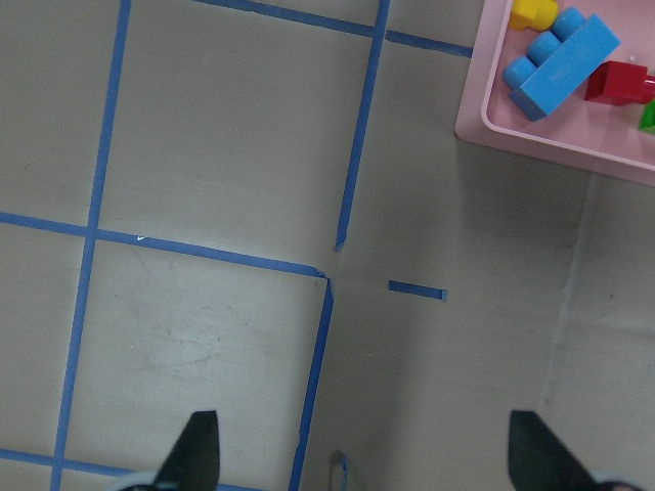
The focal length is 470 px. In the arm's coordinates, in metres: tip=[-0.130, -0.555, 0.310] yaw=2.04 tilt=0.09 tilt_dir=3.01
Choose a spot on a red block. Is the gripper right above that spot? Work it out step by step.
Red block: at (617, 84)
Where the gripper would land: (329, 292)
Gap right in the picture ≈ 0.266 m
Gap up in the picture ≈ 0.191 m
Picture right, in the arm's axes = (cos(yaw), sin(yaw)) = (cos(2.04), sin(2.04)) = (-0.452, 0.892)
Picture up, in the arm's axes = (-sin(yaw), cos(yaw)) = (-0.892, -0.452)
Move = gap right × picture right + gap up × picture up = 0.266 × (-0.452, 0.892) + 0.191 × (-0.892, -0.452) = (-0.291, 0.151) m
New position = tip + move = (-0.130, -0.555) + (-0.291, 0.151) = (-0.421, -0.404) m
Length of the move = √((-0.291)² + 0.151²) = 0.328 m
Lined up (within 0.02 m)? 0.328 ≥ 0.02, so no
